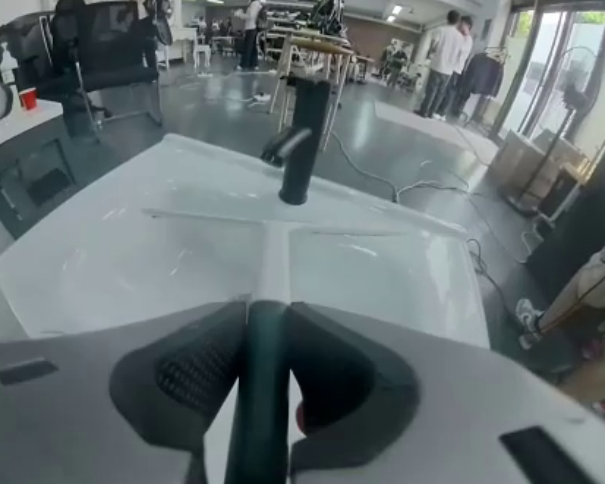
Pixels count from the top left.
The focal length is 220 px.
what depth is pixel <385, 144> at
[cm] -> 180.1 centimeters
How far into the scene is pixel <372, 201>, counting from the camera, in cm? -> 36.7 centimeters
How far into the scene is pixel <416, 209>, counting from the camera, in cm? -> 123.9 centimeters
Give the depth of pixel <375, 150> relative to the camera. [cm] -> 166.0 centimeters
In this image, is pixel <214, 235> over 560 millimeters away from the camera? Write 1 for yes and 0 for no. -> 0
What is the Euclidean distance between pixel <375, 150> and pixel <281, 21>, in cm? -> 521.8 centimeters
